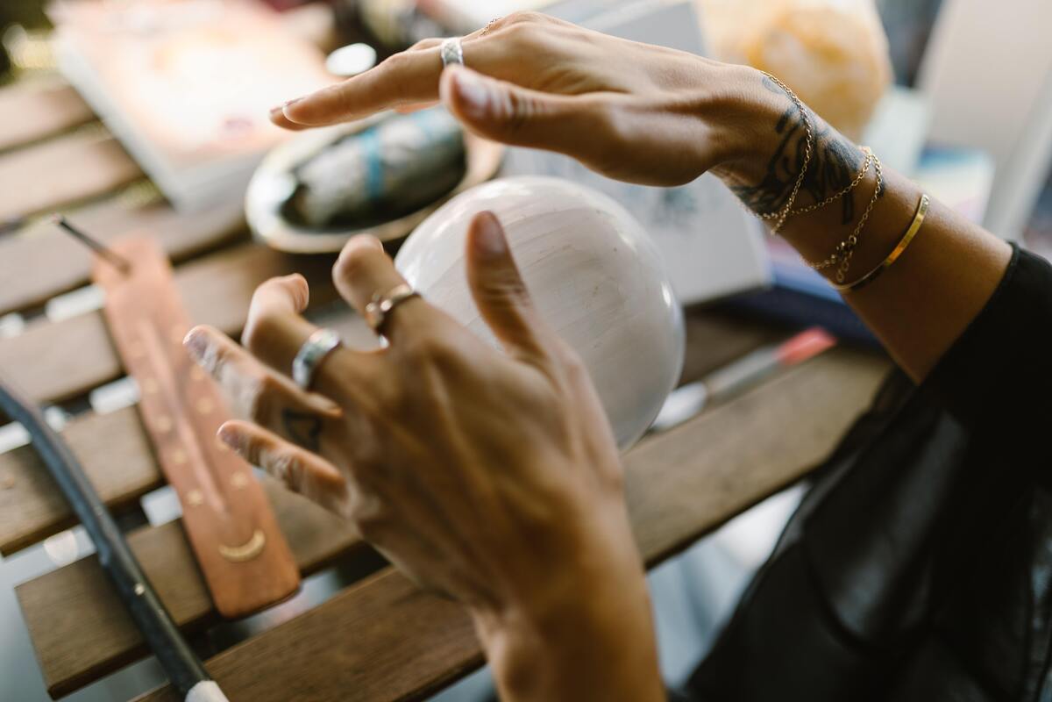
Q1. Could you estimate how far the ring with stone located at column 312, row 355 is from the camera? No need to be exact.
A1. about 289mm

Q2. closest to cam between the wooden incense holder and the white sphere?
A2. the white sphere

Q3. In terms of distance from the camera, does the spot at column 443, row 133 exceed the thin gold chain located at column 806, row 160?
A3. yes

Q4. How far away from the viewer does the spot at column 1040, row 476 sit? No need to be exact.
A4. about 384mm

